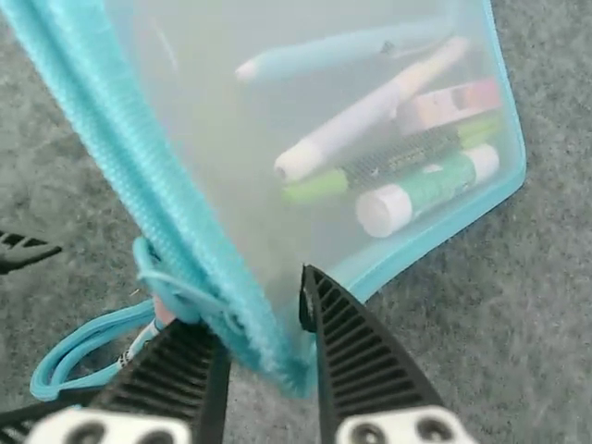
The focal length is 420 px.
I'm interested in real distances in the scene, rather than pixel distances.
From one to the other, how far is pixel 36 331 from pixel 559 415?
25.3 cm

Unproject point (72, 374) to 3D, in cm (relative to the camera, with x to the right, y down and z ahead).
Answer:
(-10.3, 6.7, 18.5)

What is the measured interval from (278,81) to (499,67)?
130 millimetres

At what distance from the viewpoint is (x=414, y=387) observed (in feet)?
0.279

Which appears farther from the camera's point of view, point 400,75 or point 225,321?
point 400,75

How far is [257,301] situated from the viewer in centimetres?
10.9

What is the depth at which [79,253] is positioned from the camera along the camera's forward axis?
0.192m

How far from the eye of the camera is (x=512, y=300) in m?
0.214

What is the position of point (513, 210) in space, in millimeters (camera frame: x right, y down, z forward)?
(110, -6, 220)

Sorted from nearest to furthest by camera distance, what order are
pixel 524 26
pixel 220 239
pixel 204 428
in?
pixel 204 428 < pixel 220 239 < pixel 524 26

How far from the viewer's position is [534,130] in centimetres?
22.7

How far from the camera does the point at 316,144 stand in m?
0.177

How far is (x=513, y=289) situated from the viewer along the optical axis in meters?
0.215

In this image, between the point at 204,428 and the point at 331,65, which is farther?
the point at 331,65

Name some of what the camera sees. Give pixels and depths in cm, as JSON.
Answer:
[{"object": "stationery", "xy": [393, 159], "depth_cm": 19.9}]

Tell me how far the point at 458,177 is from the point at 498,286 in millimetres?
60

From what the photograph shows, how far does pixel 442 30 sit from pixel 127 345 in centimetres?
21.5

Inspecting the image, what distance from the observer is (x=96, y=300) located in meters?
0.190
